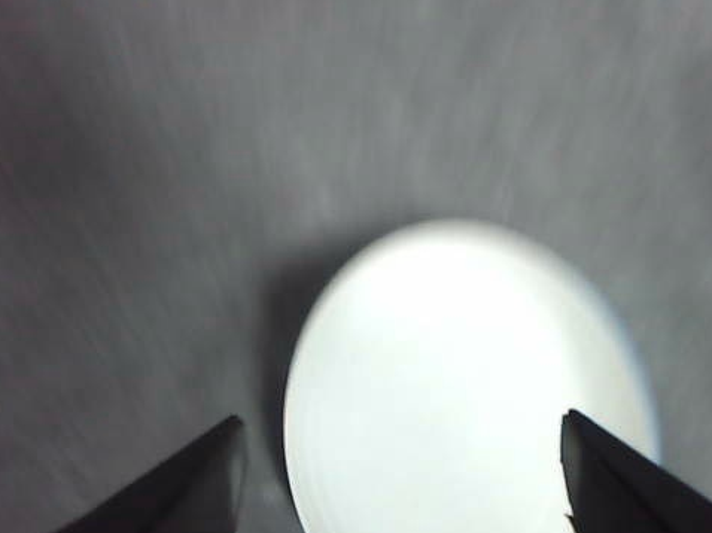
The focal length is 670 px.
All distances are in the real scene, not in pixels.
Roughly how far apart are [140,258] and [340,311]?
0.338 feet

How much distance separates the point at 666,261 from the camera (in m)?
0.43

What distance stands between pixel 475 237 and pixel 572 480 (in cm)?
27.8

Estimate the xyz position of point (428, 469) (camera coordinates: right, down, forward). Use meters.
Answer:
(0.036, 0.103, 0.339)

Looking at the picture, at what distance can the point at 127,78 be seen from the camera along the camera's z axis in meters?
0.38

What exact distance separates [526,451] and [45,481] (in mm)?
231

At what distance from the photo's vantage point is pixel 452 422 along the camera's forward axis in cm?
35.1

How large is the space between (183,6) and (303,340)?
211 mm

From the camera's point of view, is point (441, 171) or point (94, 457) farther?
point (441, 171)

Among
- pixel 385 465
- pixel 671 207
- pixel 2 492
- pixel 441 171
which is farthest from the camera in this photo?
pixel 671 207

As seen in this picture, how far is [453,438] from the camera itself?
348 mm

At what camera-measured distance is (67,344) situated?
1.069ft

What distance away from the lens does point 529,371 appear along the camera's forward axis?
37.0 centimetres

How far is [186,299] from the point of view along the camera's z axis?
346 millimetres

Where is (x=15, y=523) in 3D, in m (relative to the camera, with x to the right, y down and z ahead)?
(-0.142, 0.108, 0.295)

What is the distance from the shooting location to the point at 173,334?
1.113 feet

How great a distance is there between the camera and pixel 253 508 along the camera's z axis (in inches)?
12.70

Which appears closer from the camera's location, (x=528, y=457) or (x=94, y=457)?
(x=94, y=457)

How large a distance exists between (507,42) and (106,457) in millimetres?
347

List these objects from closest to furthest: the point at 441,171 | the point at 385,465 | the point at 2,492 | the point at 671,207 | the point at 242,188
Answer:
the point at 2,492, the point at 385,465, the point at 242,188, the point at 441,171, the point at 671,207

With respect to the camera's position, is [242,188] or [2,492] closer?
[2,492]

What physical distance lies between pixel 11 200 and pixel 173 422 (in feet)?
0.44

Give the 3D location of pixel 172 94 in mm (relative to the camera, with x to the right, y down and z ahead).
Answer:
(-100, -94, 380)
